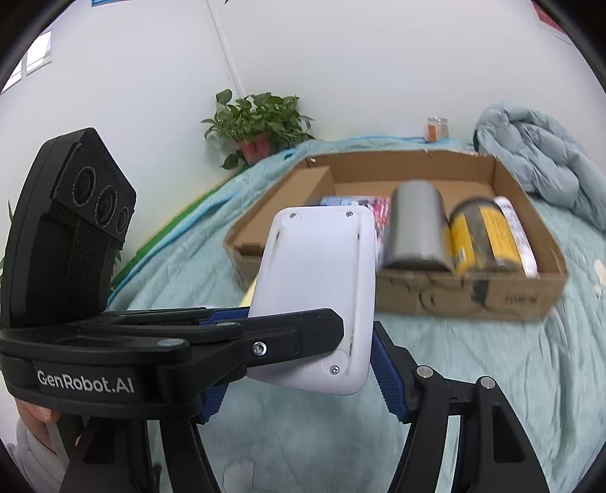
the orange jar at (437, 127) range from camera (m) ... 0.635
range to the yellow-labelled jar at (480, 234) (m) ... 0.187
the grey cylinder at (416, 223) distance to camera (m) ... 0.227
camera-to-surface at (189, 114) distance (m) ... 0.717
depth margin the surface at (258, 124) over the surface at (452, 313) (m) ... 0.559
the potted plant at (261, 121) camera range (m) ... 0.764
